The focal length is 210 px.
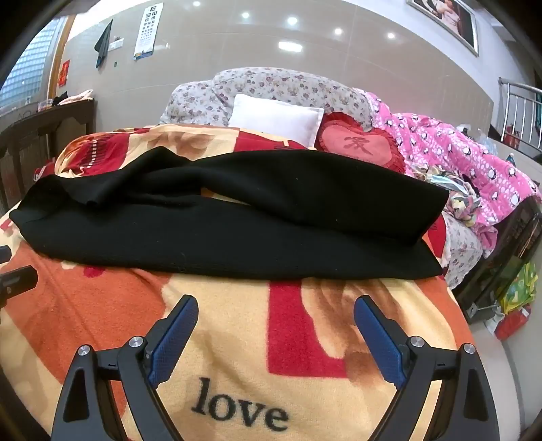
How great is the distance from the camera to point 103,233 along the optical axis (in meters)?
0.168

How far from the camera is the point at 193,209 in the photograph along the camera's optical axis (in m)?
0.230

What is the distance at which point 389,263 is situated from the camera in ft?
0.670

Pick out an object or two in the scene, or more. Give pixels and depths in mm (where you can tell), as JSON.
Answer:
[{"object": "pink quilt", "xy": [467, 170]}, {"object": "red heart cushion", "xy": [361, 144], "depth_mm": 773}, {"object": "white pillow", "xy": [276, 117], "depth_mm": 775}]

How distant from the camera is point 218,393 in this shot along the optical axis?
97mm

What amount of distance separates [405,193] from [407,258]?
0.266 ft

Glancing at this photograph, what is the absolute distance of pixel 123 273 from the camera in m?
0.150

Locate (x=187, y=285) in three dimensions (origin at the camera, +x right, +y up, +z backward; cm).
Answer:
(-7.0, -3.8, -15.9)

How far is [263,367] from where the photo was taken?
4.61 inches

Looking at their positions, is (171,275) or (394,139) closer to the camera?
(171,275)

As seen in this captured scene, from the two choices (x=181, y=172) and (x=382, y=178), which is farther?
(x=181, y=172)

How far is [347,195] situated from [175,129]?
489 millimetres

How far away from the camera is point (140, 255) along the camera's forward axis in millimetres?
161

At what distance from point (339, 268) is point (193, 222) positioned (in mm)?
157

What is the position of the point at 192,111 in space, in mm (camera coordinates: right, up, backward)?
(-390, 626, -828)

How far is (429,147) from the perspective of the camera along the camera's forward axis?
82.6cm

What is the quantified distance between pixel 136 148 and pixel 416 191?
1.587 ft

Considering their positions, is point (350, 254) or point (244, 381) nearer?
point (244, 381)
